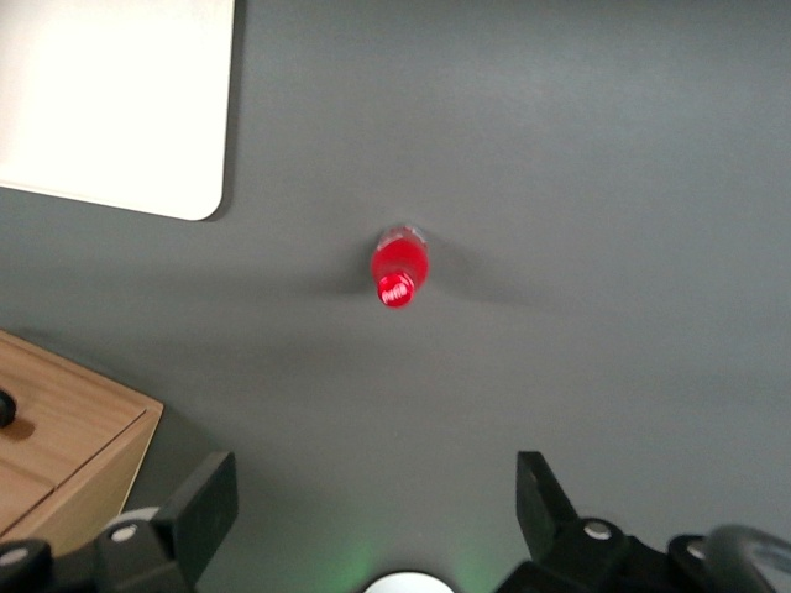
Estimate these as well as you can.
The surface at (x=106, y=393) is 1.9 cm above the work surface.
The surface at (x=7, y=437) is 11.6 cm above the work surface.
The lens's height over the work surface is 51.5 cm.
